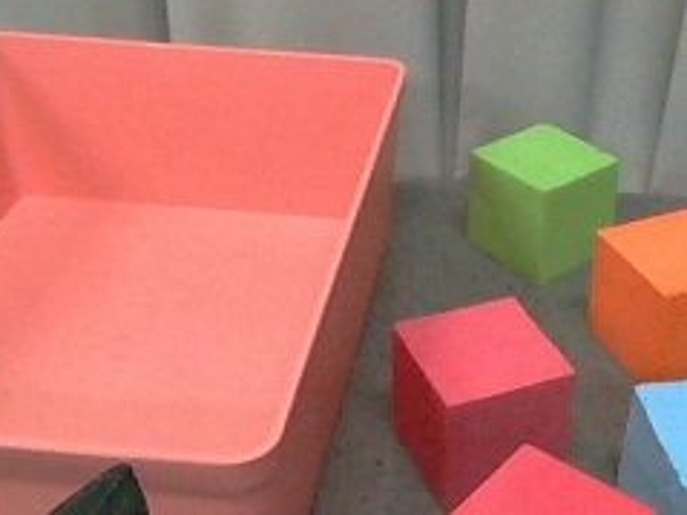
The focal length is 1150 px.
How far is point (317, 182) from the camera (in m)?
0.68
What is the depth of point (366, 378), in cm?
56.6
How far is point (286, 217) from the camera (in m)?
0.69
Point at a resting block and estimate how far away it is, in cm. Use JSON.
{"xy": [487, 384], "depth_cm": 47.1}
